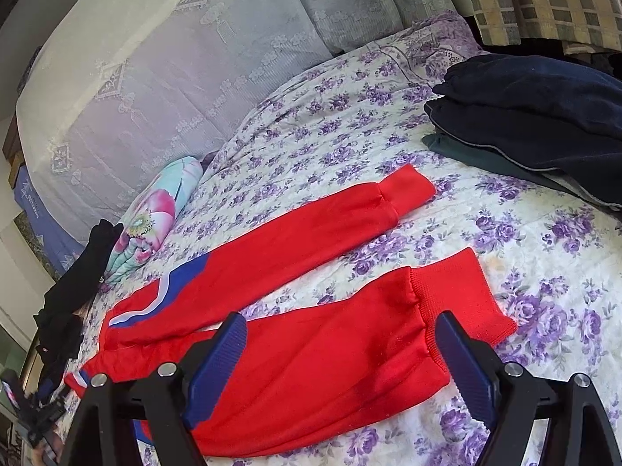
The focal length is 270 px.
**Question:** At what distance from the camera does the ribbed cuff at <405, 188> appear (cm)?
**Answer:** 29 cm

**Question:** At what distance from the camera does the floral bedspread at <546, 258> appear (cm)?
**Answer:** 16 cm

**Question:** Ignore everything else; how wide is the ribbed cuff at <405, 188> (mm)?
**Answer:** 49 mm

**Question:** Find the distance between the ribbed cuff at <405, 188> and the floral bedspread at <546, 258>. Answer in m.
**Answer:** 0.17 m

